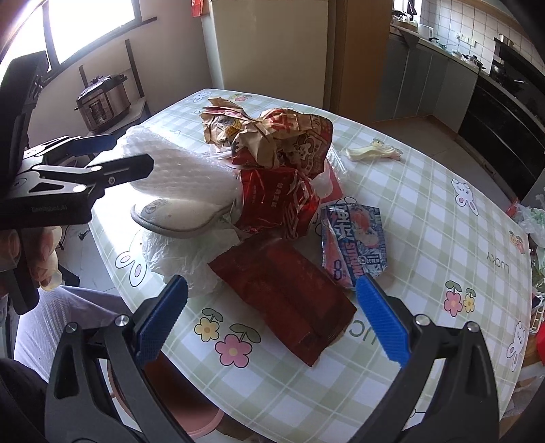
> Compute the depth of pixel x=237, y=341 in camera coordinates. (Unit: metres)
0.204 metres
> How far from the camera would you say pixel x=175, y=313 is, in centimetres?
9.2 centimetres
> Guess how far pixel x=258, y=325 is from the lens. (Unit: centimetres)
21.5 centimetres
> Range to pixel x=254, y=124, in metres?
0.198 metres
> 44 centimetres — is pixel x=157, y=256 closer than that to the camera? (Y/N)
Y
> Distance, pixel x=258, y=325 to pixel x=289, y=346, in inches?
1.8 inches
